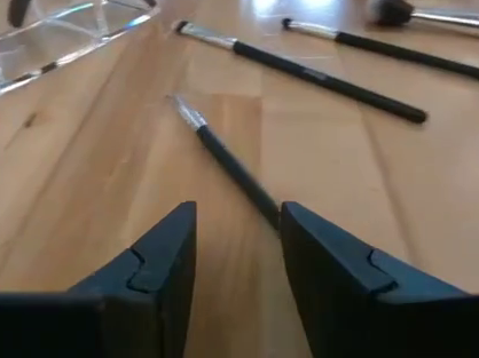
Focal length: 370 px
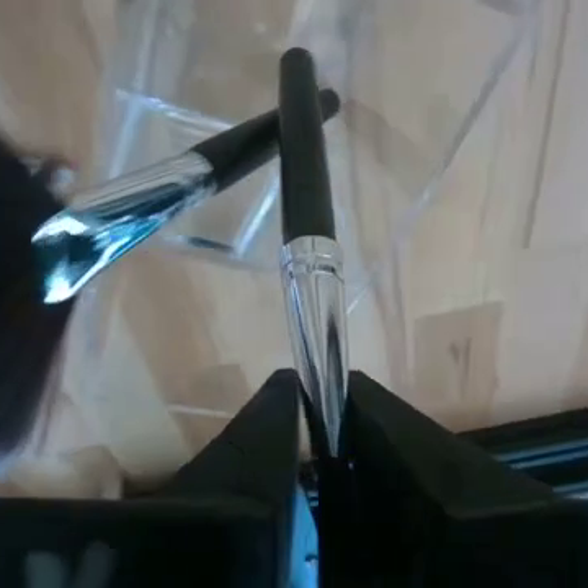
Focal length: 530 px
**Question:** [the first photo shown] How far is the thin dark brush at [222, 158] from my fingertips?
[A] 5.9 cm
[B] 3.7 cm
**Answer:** B

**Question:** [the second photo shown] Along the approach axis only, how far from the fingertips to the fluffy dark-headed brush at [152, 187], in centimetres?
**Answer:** 1.1 cm.

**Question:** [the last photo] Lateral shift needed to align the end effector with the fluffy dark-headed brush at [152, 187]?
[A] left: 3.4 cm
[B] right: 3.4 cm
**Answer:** A

